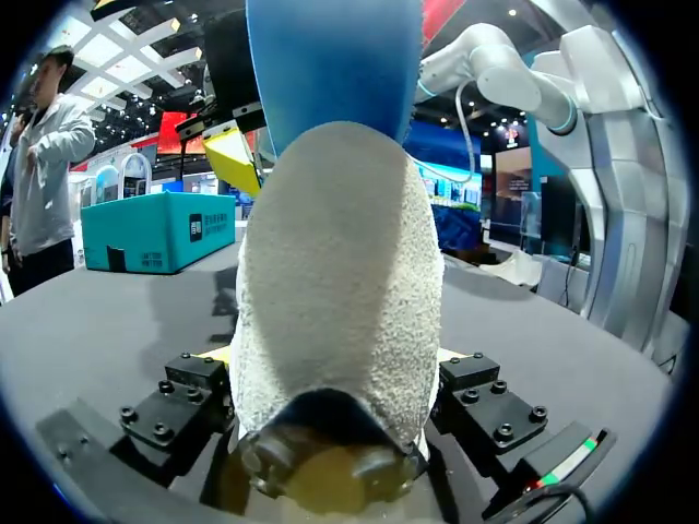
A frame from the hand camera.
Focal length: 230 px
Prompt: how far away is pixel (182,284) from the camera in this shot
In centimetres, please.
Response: 28.2

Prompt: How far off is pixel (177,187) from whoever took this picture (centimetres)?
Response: 429.3

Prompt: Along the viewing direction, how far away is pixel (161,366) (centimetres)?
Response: 11.8

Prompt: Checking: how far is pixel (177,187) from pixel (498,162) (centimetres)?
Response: 747.9

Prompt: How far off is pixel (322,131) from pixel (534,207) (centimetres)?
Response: 242.8

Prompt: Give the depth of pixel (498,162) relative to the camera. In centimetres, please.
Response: 397.8

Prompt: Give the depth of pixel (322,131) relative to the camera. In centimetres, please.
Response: 6.4

